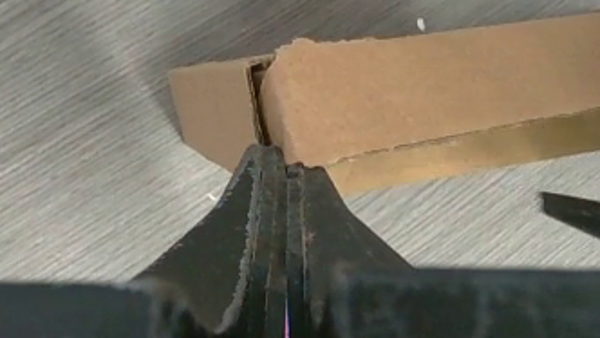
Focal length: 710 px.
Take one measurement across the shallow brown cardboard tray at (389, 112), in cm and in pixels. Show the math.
True span ~ 3.4 cm
Edges: (522, 22), (536, 160)
Span in pixels = sqrt((536 - 522)**2 + (160 - 22)**2) = 139 px
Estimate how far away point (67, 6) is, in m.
0.26
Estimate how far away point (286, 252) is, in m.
0.09
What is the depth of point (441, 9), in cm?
30.8
